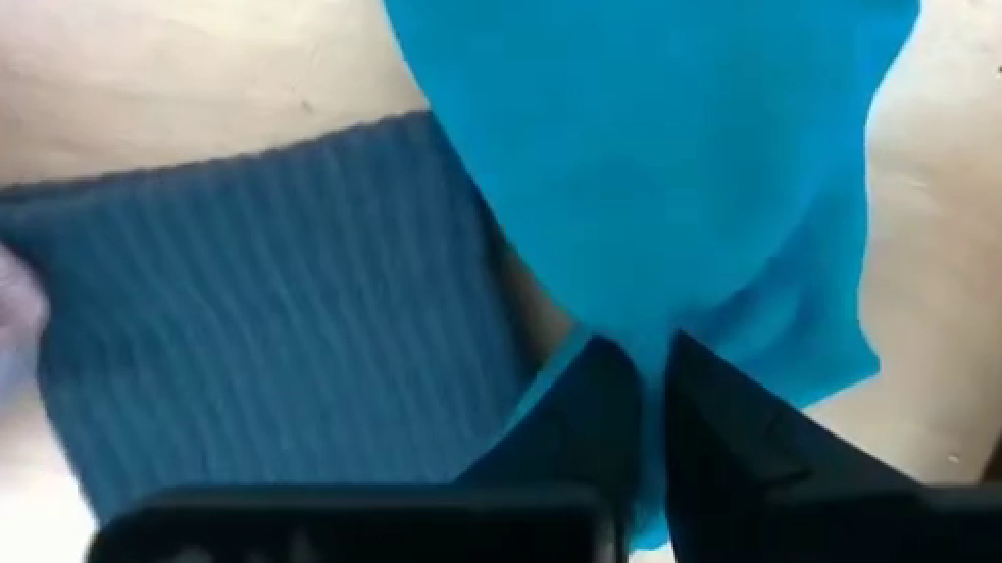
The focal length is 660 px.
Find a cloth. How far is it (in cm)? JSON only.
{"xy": [652, 11], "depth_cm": 10.2}
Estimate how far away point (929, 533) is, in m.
0.04
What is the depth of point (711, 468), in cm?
7.0
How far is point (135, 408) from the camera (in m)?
0.11
